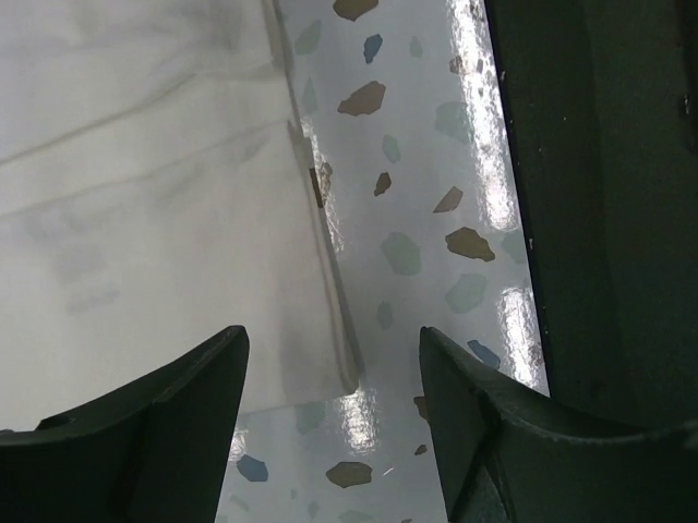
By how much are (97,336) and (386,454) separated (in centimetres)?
14.8

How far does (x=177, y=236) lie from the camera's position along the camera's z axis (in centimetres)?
19.4

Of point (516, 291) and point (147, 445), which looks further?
point (516, 291)

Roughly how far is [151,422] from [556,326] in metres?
0.150

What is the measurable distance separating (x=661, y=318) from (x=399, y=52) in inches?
5.75

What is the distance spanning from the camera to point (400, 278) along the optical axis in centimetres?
17.9

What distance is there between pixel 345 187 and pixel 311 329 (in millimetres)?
63

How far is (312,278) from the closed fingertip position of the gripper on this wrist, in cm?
4.3

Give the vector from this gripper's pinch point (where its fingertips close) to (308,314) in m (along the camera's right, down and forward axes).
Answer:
(-0.013, -0.003, 0.038)

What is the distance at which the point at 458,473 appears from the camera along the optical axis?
0.098 m

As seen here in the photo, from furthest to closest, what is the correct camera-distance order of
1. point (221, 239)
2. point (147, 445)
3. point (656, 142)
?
point (221, 239) > point (656, 142) > point (147, 445)

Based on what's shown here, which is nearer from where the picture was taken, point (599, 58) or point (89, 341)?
point (599, 58)

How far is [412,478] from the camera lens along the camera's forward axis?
18.5 centimetres

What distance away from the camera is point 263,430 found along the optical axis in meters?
0.194

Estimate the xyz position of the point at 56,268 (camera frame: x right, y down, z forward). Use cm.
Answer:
(-14.6, 0.2, 20.4)

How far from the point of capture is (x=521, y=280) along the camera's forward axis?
17.2 cm

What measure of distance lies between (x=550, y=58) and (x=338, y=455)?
187mm

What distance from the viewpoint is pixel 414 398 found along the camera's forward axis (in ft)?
0.598

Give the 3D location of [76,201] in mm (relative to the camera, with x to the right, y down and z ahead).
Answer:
(-133, -30, 200)

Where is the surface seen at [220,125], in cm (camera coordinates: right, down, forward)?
(-6.0, -6.1, 18.7)

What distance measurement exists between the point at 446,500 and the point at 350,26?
17.5cm

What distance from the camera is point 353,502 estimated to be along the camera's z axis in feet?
0.622

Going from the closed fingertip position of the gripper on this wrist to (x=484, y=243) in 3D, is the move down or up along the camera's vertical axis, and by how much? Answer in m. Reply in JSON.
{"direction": "up", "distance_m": 0.033}

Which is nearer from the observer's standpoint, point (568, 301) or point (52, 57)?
point (568, 301)

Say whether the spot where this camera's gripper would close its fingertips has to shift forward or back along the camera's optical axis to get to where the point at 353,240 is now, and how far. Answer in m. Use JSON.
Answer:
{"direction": "forward", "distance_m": 0.033}

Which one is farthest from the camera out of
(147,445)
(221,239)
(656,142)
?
(221,239)

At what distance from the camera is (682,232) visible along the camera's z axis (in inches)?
6.18
